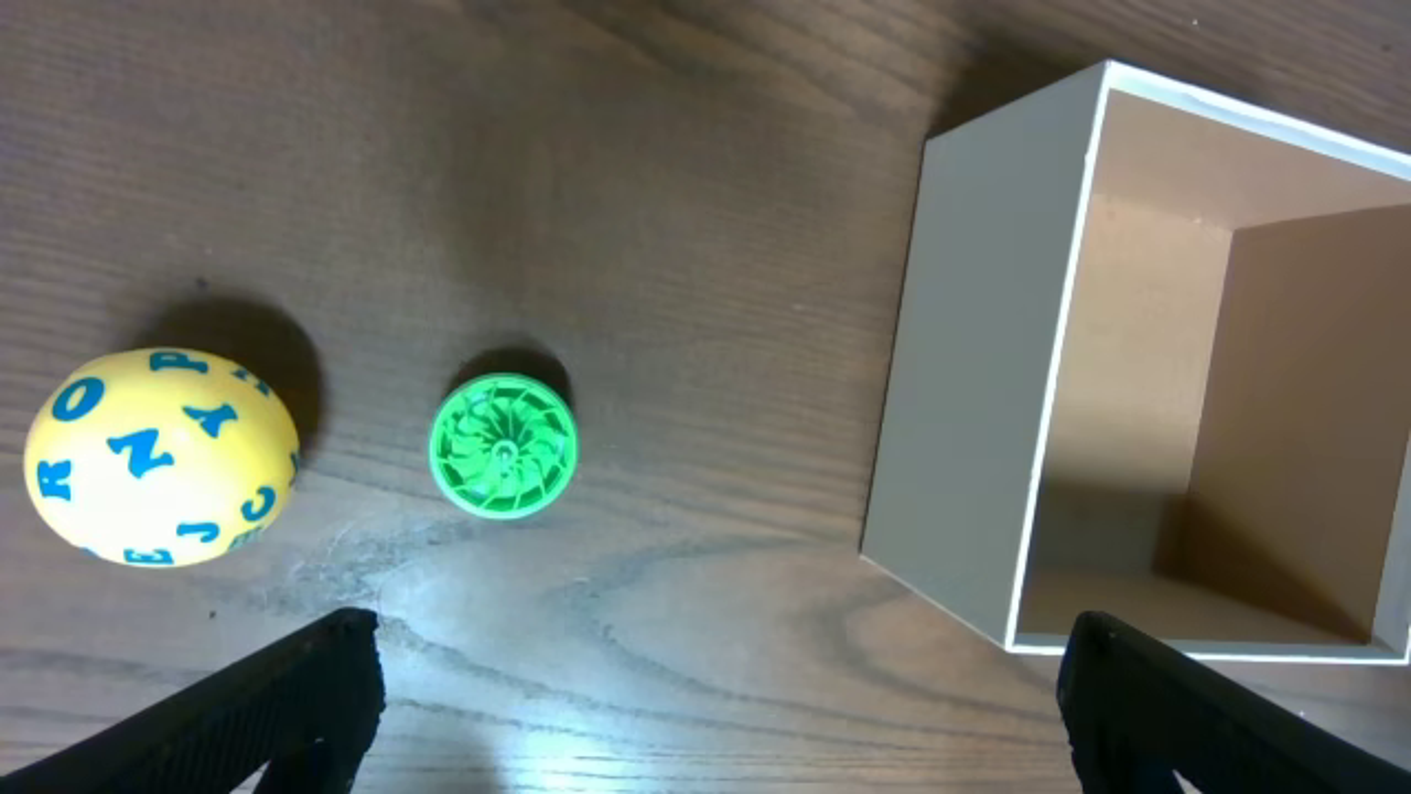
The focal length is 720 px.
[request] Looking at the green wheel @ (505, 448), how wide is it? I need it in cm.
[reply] 5.1 centimeters
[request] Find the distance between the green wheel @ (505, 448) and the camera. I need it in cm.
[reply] 25.1 centimeters
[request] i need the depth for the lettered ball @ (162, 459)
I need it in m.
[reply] 0.190 meters
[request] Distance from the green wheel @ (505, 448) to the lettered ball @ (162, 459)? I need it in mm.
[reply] 97 millimeters
